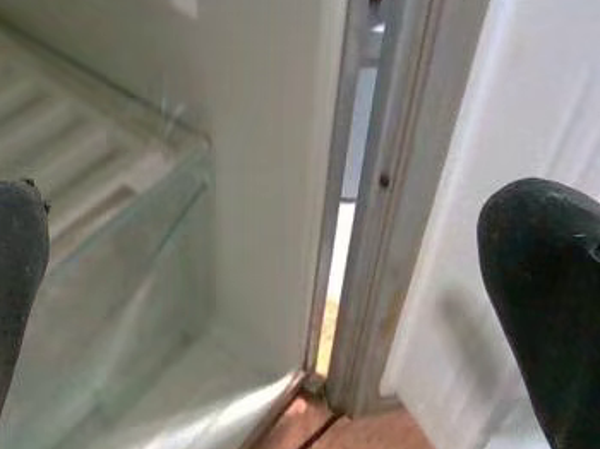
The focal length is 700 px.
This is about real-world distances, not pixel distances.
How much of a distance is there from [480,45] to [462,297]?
0.519ft

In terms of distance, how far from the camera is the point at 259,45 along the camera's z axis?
37.3 cm

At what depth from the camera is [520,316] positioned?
0.096m

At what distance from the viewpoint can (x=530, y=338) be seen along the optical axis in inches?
3.69

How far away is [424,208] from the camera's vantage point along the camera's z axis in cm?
40.1

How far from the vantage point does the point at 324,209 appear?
17.32 inches

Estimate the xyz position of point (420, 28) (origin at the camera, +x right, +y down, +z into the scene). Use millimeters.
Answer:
(54, -89, 319)

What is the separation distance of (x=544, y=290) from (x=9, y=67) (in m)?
0.439

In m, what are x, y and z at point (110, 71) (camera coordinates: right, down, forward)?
(-0.129, -0.105, 0.460)

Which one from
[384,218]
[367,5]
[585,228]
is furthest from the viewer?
[384,218]

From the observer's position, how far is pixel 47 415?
0.471 metres

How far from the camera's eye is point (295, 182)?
1.425ft

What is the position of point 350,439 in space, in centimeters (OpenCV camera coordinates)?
(4.3, 19.1, 64.5)

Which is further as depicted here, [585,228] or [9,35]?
[9,35]

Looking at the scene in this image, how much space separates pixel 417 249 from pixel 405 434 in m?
0.285

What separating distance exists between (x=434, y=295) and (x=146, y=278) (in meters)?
0.197

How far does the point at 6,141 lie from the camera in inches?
16.09

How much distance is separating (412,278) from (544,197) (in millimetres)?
359

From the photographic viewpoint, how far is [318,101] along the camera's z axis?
37.8cm

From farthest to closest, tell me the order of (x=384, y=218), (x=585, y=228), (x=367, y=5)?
(x=384, y=218), (x=367, y=5), (x=585, y=228)

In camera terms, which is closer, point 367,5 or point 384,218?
point 367,5

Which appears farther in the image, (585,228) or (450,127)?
(450,127)

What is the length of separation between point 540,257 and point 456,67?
25.1 cm
